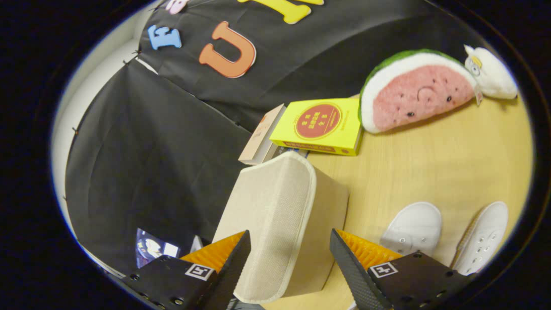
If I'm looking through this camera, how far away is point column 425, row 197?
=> Roughly 6.2 inches from the viewpoint.
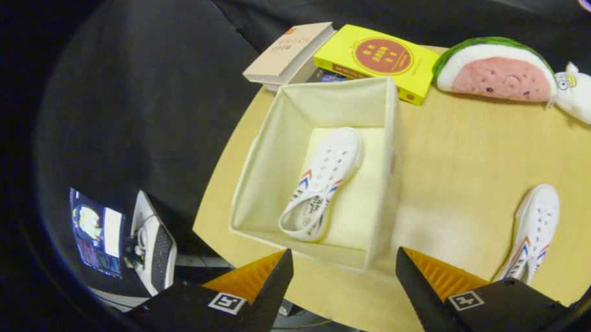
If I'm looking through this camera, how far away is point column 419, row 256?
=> Roughly 4.3 inches from the viewpoint.
